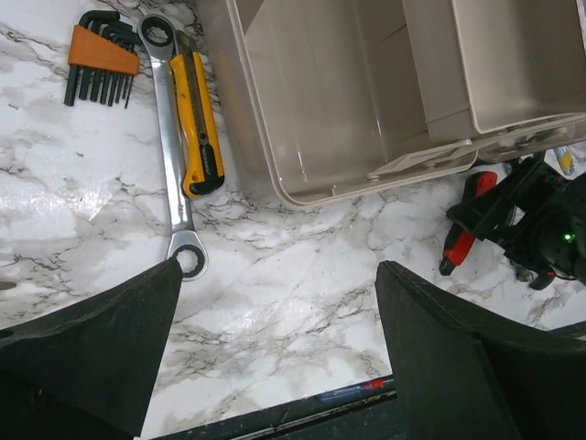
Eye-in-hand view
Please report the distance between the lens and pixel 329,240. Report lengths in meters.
0.388 meters
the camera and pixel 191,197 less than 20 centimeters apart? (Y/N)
N
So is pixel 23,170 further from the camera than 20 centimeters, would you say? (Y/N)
Y
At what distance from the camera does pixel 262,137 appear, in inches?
9.5 inches
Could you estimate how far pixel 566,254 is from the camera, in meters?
0.334 meters
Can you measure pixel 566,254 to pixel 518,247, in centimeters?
5.1 centimeters
